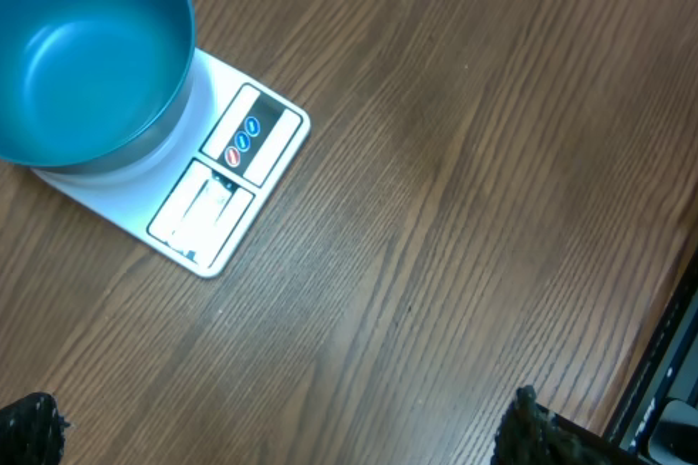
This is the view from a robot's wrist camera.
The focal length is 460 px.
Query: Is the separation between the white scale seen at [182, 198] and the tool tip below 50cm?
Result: yes
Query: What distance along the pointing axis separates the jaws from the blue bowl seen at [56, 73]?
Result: 29.4cm
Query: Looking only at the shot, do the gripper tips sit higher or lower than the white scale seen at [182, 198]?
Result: lower
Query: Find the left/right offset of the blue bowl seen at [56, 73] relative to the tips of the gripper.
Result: left 17.2cm
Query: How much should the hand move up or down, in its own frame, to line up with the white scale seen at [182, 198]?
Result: down 4.0cm
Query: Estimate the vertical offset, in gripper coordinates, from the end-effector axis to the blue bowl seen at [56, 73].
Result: up 4.5cm
